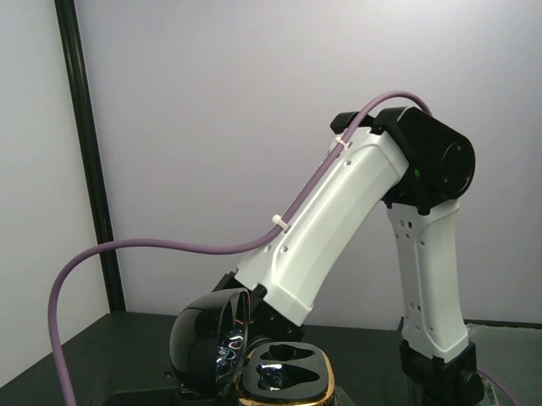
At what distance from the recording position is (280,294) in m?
0.279

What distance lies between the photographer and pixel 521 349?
64.8 centimetres

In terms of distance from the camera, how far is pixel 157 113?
865mm

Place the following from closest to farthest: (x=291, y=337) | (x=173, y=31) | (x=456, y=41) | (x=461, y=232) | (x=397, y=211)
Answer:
(x=291, y=337) < (x=397, y=211) < (x=456, y=41) < (x=461, y=232) < (x=173, y=31)

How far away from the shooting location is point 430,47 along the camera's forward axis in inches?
26.53

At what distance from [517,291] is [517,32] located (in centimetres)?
49.2

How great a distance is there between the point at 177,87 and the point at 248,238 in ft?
1.247

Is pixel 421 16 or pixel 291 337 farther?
pixel 421 16

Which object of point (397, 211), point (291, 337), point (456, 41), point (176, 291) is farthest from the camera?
point (176, 291)

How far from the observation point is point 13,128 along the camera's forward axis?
74.2cm

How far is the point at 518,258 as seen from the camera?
0.708 metres

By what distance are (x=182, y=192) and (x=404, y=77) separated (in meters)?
0.550

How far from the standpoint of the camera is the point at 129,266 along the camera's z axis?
0.981 meters

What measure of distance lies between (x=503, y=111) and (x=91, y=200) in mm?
932

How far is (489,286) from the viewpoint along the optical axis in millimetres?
735

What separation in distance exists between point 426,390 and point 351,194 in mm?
300

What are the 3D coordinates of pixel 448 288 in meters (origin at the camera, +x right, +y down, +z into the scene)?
(0.194, 0.094, 0.394)

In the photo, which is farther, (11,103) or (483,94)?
(11,103)

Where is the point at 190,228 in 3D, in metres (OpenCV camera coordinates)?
(-0.194, 0.063, 0.905)

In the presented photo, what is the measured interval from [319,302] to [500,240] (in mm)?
401

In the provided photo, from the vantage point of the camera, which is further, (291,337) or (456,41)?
(456,41)

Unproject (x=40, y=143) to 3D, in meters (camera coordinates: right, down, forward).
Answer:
(-0.494, -0.128, 0.801)

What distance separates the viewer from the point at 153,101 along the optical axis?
2.822ft
